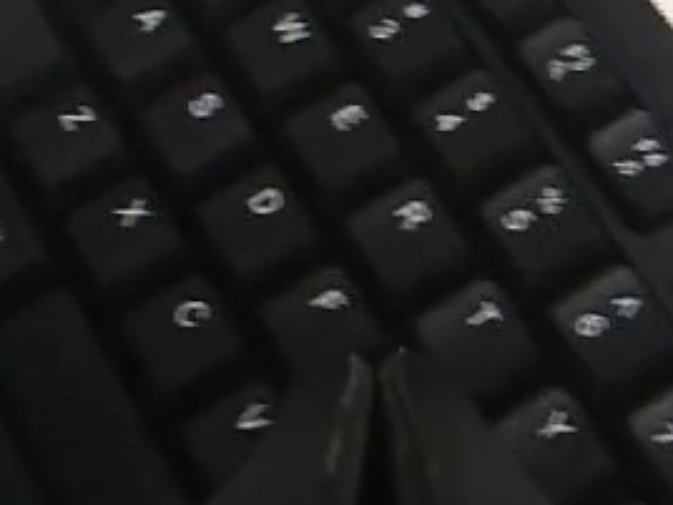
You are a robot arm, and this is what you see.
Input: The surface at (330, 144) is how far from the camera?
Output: The depth is 20.0 cm.
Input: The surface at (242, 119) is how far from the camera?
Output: The depth is 20.2 cm.
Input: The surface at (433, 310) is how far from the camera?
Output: The depth is 19.2 cm.
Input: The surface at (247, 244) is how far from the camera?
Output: The depth is 19.7 cm.
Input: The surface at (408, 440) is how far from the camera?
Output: The depth is 9.7 cm.
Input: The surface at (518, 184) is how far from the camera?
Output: The depth is 19.6 cm.
